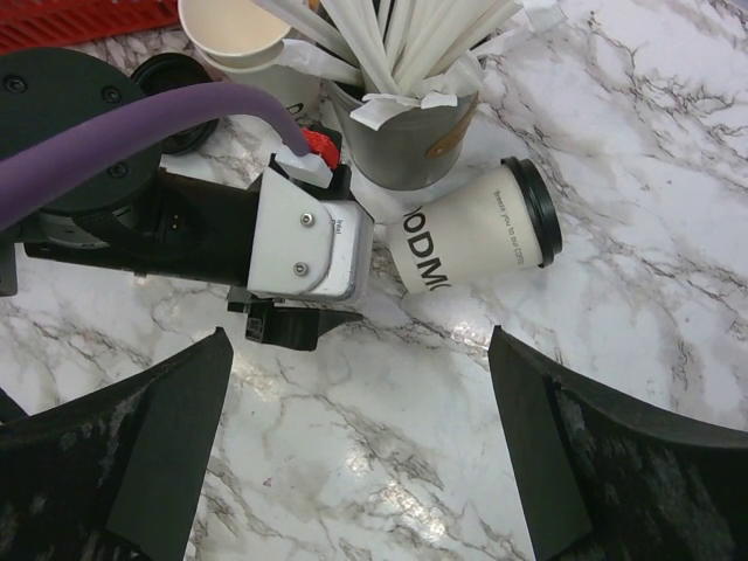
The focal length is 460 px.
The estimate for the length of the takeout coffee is 4.9 in.
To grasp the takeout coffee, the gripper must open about 2.8 in.
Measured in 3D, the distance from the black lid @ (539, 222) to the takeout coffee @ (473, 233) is 1.8 in.
